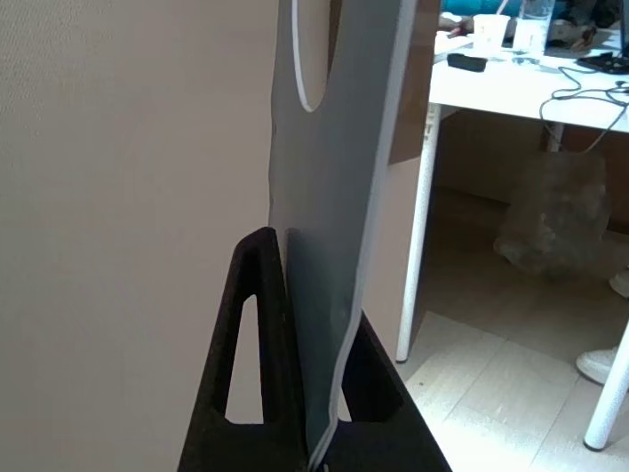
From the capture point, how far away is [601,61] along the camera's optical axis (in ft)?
4.327

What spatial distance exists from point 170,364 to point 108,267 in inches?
3.51

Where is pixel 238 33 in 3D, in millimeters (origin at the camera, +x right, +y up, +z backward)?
(-41, 107, -311)

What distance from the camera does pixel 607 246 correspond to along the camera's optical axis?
2.163 meters

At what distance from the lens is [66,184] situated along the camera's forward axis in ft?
0.895

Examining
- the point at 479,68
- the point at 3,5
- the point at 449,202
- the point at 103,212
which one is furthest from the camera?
the point at 449,202

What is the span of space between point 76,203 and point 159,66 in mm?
80

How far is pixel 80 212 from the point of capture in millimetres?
283

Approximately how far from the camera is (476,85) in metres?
1.183

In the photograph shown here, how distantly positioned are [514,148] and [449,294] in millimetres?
771

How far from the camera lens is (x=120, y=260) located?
12.18 inches

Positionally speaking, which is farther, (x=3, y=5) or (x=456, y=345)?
(x=456, y=345)

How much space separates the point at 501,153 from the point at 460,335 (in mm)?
971

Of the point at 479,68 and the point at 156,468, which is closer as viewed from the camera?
the point at 156,468

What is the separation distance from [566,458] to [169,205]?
4.181 ft

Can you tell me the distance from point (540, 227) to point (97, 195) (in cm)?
177.3

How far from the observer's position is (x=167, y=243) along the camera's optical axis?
0.327 metres

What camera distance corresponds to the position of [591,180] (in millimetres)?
1874

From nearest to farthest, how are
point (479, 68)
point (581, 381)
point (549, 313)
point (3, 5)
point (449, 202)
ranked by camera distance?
point (3, 5) < point (479, 68) < point (581, 381) < point (549, 313) < point (449, 202)

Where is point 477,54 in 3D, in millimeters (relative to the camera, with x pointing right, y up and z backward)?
(359, 404, -1393)

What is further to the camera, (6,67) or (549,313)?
(549,313)

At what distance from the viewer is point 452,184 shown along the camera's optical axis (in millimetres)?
2564

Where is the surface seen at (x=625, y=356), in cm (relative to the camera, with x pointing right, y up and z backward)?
(60.6, -24.0, -121.9)
